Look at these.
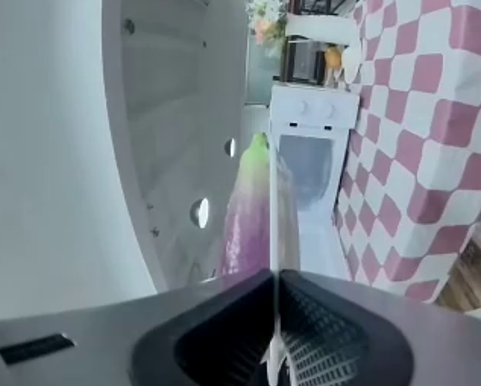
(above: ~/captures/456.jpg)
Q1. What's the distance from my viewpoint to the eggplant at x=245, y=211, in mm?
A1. 130 mm.

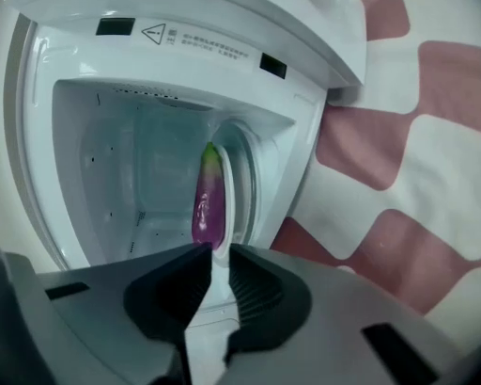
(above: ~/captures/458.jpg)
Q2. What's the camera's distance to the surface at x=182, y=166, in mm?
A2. 330 mm.

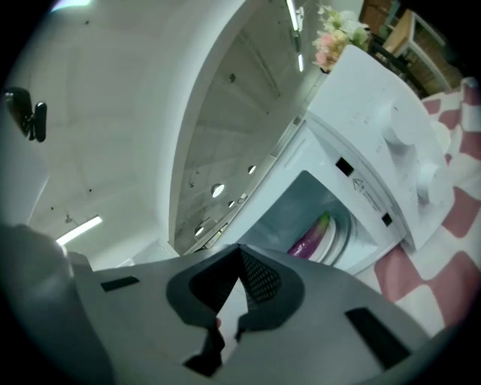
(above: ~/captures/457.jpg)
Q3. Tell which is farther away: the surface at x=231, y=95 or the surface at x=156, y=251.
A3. The surface at x=156, y=251.

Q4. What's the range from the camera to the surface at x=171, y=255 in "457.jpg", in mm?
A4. 2491 mm.

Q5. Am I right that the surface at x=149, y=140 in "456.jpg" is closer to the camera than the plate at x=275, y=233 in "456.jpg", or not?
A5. No.

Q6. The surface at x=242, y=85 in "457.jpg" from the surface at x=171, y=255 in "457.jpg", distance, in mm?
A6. 4488 mm.

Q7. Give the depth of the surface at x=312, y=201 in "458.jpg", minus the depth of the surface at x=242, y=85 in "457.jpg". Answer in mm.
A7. -1850 mm.

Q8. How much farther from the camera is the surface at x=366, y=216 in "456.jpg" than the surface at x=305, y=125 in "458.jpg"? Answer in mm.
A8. 393 mm.

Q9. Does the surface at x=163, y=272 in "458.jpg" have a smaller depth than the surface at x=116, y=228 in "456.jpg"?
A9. Yes.

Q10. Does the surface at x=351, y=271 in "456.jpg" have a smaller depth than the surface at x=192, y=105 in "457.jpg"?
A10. Yes.

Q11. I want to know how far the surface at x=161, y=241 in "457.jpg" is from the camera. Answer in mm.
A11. 2543 mm.

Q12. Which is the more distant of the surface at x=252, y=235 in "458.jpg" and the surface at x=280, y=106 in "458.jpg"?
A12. The surface at x=252, y=235 in "458.jpg".

